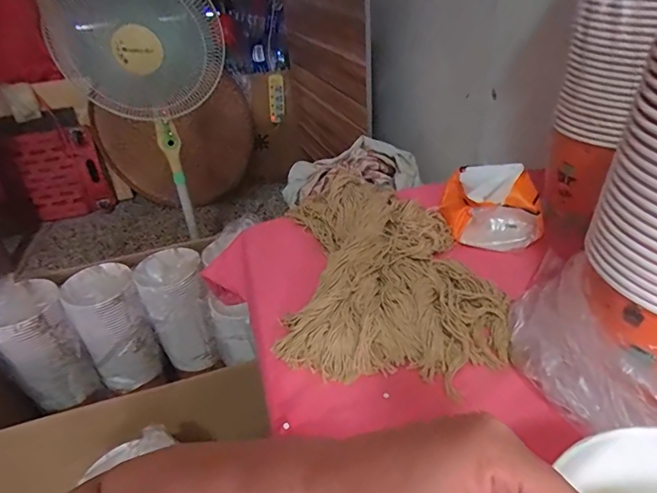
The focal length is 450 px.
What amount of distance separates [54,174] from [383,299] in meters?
2.234

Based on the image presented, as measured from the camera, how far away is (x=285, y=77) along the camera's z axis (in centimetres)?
227.6

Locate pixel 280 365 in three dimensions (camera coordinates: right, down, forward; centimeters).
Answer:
(-4.8, 12.2, 45.7)

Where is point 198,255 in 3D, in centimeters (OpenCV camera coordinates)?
(-33.9, 2.3, 117.5)

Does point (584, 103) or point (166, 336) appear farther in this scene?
point (166, 336)

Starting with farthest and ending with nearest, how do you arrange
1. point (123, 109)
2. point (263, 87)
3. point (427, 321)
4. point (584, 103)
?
point (263, 87) → point (123, 109) → point (584, 103) → point (427, 321)

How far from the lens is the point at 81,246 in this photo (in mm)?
2132

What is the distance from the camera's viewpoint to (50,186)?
7.125ft

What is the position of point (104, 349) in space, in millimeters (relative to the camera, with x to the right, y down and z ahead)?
(-563, 259, 1132)

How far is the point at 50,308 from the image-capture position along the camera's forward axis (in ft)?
3.391

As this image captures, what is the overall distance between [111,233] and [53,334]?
1220mm

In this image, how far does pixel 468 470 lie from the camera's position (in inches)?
6.84

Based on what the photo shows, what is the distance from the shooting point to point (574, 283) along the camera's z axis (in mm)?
402

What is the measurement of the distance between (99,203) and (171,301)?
1.466 meters

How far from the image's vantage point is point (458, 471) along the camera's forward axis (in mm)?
174

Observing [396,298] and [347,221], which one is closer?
[396,298]

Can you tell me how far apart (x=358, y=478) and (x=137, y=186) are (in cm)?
229.0

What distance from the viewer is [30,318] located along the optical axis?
1018 millimetres

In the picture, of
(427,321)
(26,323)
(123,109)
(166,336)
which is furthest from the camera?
(123,109)

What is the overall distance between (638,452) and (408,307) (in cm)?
24.1

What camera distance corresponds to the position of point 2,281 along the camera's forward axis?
101.5 cm

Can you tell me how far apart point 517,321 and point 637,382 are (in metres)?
0.123

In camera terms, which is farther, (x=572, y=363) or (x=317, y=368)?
(x=317, y=368)
